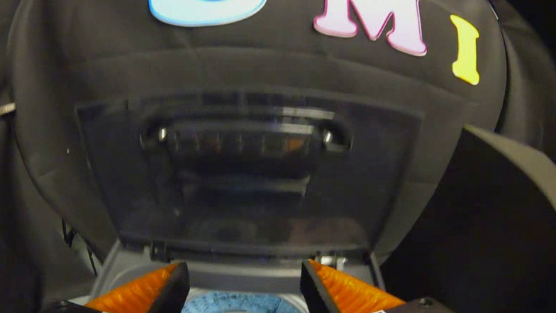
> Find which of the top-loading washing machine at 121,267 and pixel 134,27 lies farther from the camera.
pixel 134,27
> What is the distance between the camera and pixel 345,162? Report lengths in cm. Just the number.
23.0
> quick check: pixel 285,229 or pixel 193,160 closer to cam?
pixel 193,160
